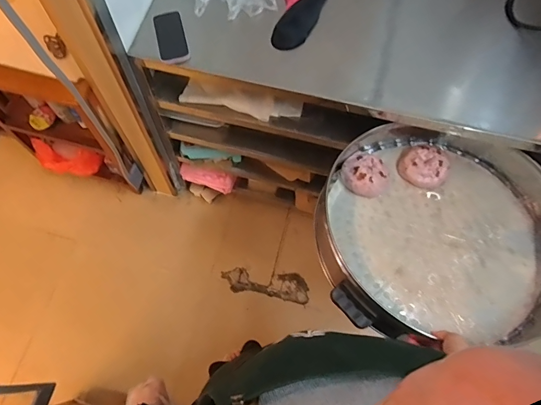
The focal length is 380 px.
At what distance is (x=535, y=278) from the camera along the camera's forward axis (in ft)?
2.871

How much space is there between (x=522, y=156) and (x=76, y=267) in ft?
5.372

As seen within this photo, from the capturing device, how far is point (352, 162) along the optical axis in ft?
3.195

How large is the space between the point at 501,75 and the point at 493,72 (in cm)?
1.9

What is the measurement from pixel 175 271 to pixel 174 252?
0.270ft

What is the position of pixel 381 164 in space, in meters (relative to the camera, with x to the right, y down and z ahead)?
(0.268, -0.093, 0.968)

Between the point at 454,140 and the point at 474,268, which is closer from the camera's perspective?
the point at 474,268

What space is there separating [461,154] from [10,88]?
1.270 metres

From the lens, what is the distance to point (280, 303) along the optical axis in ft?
5.023

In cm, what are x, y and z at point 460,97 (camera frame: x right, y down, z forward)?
(51.2, -28.7, 110.5)

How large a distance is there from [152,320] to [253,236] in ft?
1.778

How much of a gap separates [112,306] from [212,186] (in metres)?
0.662

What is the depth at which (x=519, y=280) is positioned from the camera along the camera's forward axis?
874 millimetres

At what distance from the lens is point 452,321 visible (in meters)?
0.831

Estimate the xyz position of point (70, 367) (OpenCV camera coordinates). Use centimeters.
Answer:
(-77.1, 63.9, 137.8)

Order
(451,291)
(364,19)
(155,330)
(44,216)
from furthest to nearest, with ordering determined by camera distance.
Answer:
(44,216), (155,330), (364,19), (451,291)

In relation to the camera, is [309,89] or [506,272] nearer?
[506,272]

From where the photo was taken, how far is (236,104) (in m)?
1.033

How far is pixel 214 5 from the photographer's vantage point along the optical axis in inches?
37.66

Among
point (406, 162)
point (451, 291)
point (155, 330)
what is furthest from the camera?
point (155, 330)

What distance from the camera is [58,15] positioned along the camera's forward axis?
2.467 ft

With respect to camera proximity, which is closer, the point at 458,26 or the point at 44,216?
the point at 458,26

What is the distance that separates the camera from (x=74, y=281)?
158.1 cm
